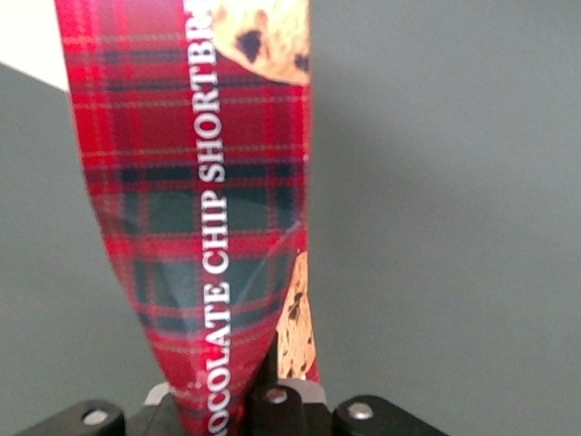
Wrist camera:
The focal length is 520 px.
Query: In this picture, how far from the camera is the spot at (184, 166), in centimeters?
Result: 8.7
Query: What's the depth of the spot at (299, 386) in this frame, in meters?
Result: 0.141
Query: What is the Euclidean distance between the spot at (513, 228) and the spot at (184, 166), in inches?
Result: 12.2
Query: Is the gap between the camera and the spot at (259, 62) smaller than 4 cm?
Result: no
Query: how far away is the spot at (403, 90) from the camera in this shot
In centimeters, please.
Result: 30.8
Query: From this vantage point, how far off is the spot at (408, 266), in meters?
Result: 0.359
